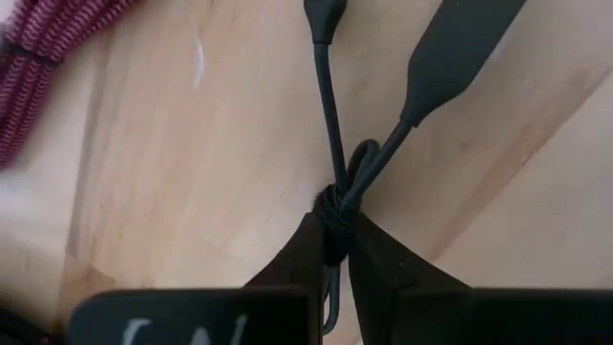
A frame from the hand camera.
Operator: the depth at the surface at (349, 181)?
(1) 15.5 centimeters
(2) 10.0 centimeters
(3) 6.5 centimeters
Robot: 2
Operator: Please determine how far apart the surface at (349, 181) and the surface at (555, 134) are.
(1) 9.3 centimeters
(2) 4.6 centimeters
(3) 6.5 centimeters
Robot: 3
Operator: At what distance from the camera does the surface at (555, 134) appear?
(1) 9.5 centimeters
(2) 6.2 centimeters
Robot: 1
